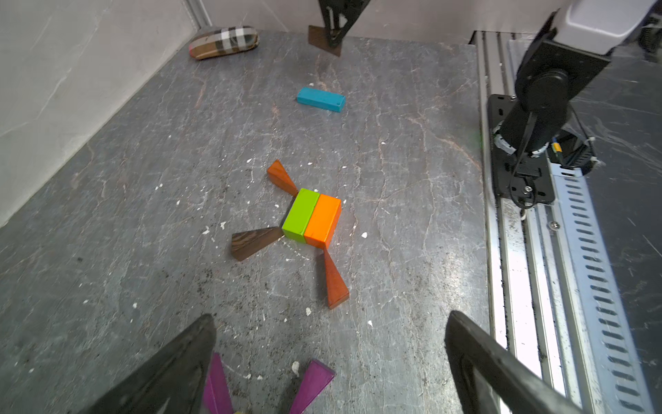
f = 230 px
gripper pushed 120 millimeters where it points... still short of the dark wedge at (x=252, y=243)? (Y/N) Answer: Y
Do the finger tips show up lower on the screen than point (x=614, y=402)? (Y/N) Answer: N
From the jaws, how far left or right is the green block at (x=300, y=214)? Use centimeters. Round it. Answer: Left by 4 centimeters
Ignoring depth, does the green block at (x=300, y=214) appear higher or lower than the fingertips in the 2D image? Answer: Higher
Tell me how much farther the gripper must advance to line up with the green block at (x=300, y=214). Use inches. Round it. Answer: Approx. 8 inches
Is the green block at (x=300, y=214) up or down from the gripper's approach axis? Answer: Down
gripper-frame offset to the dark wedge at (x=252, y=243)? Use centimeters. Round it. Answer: Left by 10 centimeters; down by 9 centimeters; forward by 17 centimeters
